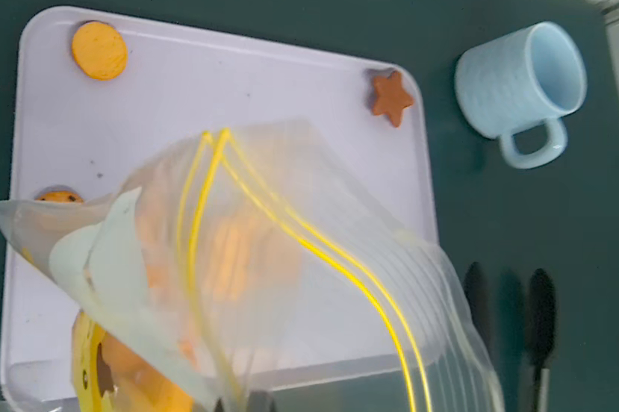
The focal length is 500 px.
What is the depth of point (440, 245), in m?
0.497
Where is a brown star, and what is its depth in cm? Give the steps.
Pixel: (390, 101)
Edges: (393, 71), (393, 125)
Apparent size = 125 − 71 = 54 px
Physical size ≈ 5.0 cm
Distance from the camera = focal length × physical size / apparent size = 500 × 5.0 / 54 = 46.3 cm
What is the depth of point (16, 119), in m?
0.350
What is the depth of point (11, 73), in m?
0.356
